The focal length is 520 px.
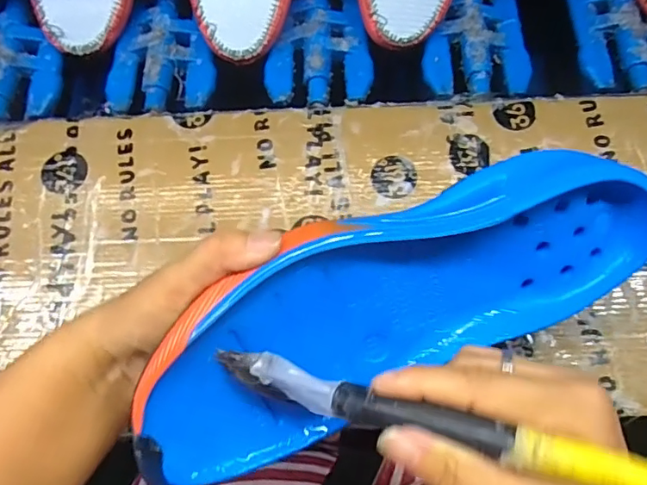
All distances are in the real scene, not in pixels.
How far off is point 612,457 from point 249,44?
0.411 metres

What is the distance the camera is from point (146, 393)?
0.222 m

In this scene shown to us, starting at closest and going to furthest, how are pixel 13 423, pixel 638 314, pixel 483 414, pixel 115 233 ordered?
pixel 483 414
pixel 13 423
pixel 638 314
pixel 115 233

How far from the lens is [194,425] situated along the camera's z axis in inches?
9.49

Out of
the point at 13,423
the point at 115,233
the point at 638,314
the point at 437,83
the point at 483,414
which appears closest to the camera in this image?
the point at 483,414

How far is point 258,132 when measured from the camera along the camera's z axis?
1.323 feet

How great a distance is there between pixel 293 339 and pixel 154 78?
31.6 cm

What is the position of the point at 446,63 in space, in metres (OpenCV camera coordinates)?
(0.110, -0.159, 0.454)

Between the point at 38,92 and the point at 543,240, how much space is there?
0.449 m

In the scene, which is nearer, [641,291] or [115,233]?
[641,291]

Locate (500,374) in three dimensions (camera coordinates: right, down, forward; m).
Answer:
(0.065, 0.048, 0.188)

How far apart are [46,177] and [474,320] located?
0.329 m

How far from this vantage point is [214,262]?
22.4cm

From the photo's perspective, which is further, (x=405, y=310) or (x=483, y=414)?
(x=405, y=310)

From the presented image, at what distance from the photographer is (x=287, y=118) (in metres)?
0.404

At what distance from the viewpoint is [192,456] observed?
243 millimetres

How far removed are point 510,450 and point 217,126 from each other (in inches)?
12.53

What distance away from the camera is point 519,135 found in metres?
0.384

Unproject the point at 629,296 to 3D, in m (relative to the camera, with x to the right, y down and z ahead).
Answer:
(0.209, 0.037, 0.343)

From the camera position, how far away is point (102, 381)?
25.2 cm

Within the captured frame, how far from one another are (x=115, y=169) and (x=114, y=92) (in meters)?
0.110

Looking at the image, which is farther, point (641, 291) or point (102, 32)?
point (102, 32)

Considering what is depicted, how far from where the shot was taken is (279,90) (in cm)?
46.0
